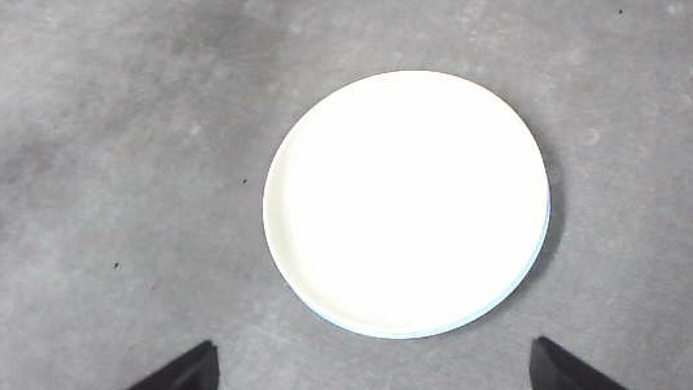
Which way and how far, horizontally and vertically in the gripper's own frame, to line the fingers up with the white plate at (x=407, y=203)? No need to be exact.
right by 2 centimeters; down by 8 centimeters
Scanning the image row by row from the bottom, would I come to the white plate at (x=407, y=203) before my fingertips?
no
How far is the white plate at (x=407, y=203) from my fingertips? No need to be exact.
32 centimeters
